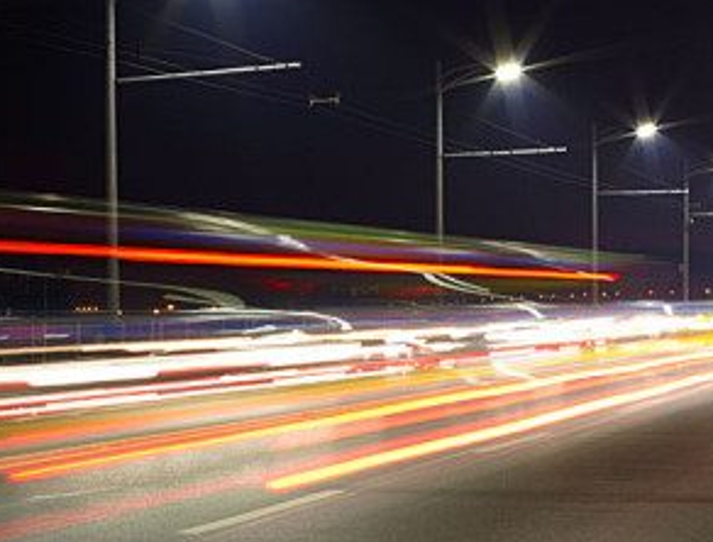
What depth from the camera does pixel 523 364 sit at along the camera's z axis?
36.9 metres

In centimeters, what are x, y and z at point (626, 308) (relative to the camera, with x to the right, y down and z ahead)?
(952, 136, 5224)

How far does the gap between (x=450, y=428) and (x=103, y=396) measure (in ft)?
24.7

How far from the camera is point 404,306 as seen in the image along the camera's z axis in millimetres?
36630

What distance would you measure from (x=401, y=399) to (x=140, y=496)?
39.8ft

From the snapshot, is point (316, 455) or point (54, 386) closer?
point (316, 455)

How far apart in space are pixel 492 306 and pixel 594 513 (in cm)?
3077

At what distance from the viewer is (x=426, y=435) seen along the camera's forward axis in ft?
55.7

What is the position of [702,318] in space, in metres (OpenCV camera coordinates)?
(13.92, 1.94, 59.70)

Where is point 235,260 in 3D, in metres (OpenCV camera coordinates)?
(-2.08, -0.18, 25.32)

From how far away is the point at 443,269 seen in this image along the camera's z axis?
118ft

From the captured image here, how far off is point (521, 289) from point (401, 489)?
32.2m

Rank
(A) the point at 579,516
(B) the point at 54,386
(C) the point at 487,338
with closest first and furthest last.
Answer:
(A) the point at 579,516
(B) the point at 54,386
(C) the point at 487,338

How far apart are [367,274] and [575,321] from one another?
14602mm

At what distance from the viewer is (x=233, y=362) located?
28.8 meters

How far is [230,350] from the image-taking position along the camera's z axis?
29.1 m

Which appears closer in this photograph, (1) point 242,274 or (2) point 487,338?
(1) point 242,274

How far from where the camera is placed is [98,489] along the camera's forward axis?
12.2m

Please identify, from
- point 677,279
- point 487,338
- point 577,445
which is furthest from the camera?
point 677,279

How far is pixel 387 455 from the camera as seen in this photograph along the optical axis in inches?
582

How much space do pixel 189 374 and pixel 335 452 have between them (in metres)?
13.1

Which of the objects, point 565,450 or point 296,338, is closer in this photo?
point 565,450

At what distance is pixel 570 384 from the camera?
27472 millimetres
